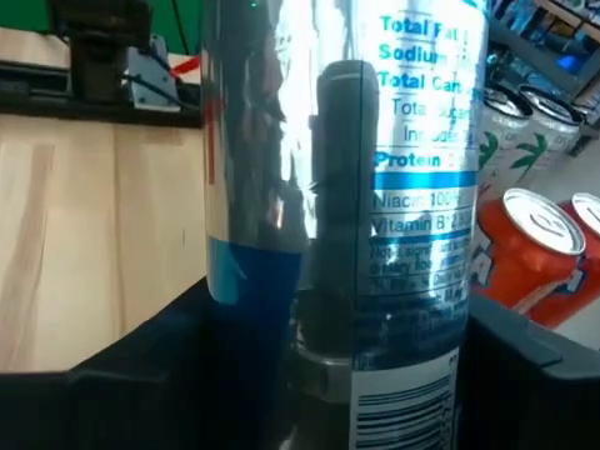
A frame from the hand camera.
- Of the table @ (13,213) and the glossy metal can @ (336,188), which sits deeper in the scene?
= table
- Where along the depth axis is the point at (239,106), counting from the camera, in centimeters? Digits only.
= 6.8
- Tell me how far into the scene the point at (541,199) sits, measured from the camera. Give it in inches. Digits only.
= 10.4
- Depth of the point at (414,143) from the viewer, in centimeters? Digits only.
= 6.5
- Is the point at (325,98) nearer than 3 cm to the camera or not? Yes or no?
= No.
